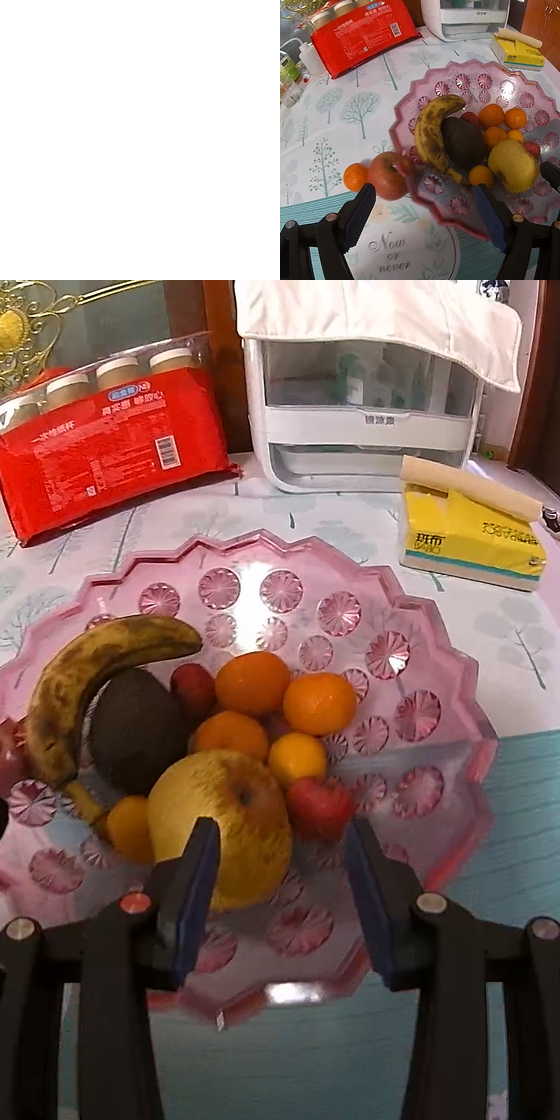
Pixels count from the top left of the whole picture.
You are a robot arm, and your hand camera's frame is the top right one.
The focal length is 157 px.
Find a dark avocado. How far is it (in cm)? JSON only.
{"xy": [462, 143], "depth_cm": 19.8}
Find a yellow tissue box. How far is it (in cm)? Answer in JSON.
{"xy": [518, 51], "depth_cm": 28.2}
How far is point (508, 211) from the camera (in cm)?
7.8
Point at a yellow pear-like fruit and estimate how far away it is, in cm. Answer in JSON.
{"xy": [513, 169], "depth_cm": 15.7}
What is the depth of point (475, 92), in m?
0.26
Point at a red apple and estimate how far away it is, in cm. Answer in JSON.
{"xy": [385, 176], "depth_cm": 18.6}
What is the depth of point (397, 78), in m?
0.34
